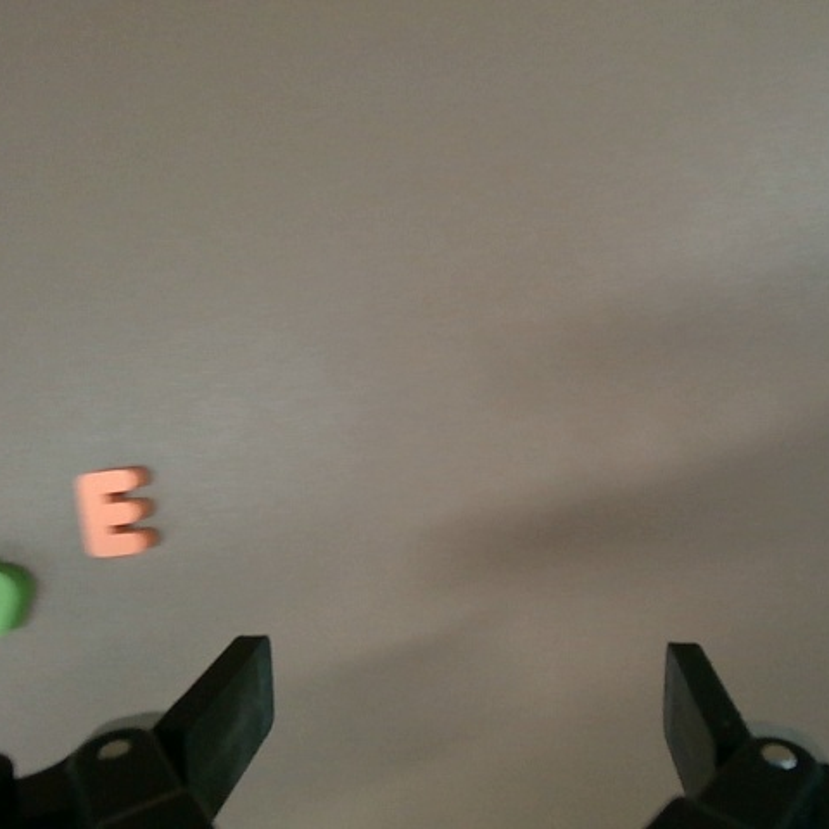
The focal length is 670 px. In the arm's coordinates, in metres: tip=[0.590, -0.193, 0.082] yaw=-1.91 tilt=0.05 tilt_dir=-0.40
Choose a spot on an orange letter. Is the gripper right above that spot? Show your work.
Orange letter: pixel (109, 513)
Spot straight below the gripper: (484, 578)
Error right in the picture ~ -0.136 m
Error up in the picture ~ 0.027 m
Picture right, in the arm's axes = (cos(yaw), sin(yaw)) = (cos(-1.91), sin(-1.91)) = (-0.333, -0.943)
Picture up, in the arm's axes = (-sin(yaw), cos(yaw)) = (0.943, -0.333)
Move = error right * picture right + error up * picture up = -0.136 * (-0.333, -0.943) + 0.027 * (0.943, -0.333) = (0.071, 0.119) m
Target = tip + move = (0.590, -0.193) + (0.071, 0.119) = (0.661, -0.074) m
Length of the move = sqrt(0.071**2 + 0.119**2) = 0.139 m
Lined up (within 0.02 m)? 0.139 >= 0.02, so no
